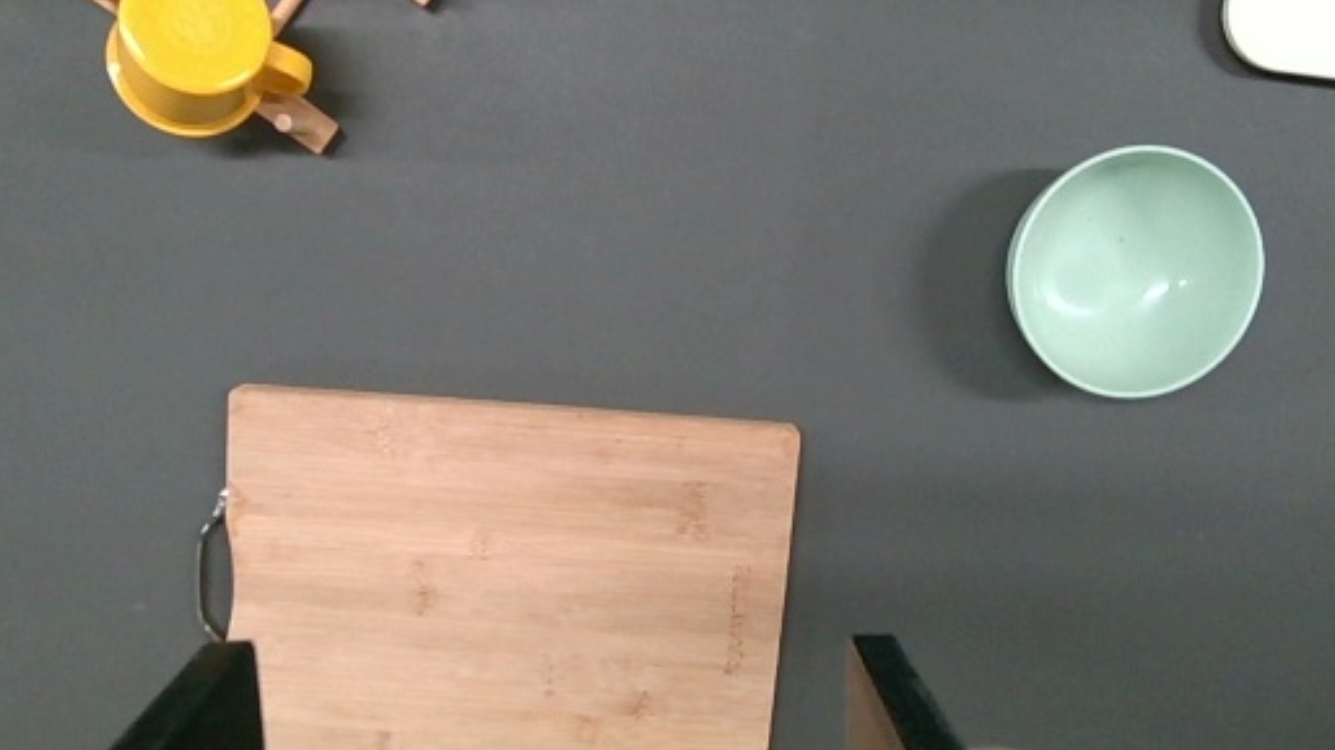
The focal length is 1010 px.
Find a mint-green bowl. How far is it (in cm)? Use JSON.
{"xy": [1136, 266], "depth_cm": 57.7}
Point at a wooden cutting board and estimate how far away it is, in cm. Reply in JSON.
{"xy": [494, 595], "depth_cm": 59.7}
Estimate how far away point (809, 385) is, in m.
0.59
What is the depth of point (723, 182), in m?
0.58
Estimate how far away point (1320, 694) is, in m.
0.62
